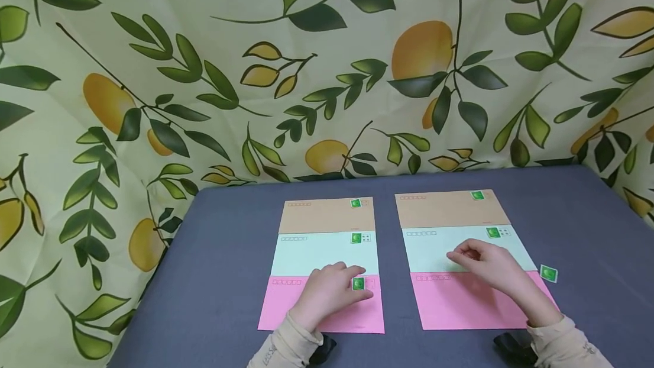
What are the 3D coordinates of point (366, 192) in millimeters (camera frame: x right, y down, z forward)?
(101, 25, 694)

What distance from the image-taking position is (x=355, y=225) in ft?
2.04

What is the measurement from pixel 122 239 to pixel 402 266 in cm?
52.7

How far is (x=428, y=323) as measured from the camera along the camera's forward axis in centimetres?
45.0

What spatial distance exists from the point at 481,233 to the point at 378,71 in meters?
0.41

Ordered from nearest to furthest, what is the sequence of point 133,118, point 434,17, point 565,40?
point 434,17 → point 565,40 → point 133,118

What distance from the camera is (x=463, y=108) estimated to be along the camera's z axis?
0.58m

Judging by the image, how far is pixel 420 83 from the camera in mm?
499

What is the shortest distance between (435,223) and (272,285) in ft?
1.22

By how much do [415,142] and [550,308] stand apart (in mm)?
402

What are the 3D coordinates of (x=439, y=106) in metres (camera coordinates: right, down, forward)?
(0.230, -0.174, 0.566)

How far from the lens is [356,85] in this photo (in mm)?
523

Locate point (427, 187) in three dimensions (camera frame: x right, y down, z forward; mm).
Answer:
(247, 9, 679)

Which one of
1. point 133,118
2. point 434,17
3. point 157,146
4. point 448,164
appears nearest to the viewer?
point 434,17

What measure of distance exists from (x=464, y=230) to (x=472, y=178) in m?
0.18

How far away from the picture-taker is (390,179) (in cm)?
72.0

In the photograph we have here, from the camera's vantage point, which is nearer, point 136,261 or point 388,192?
point 136,261

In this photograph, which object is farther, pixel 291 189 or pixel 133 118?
pixel 291 189

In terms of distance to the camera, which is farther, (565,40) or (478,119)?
(478,119)

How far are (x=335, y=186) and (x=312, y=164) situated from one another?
97 mm

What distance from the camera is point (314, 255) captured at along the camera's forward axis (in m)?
0.58

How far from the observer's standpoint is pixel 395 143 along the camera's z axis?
630 millimetres

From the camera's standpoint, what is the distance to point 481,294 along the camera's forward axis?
474 millimetres
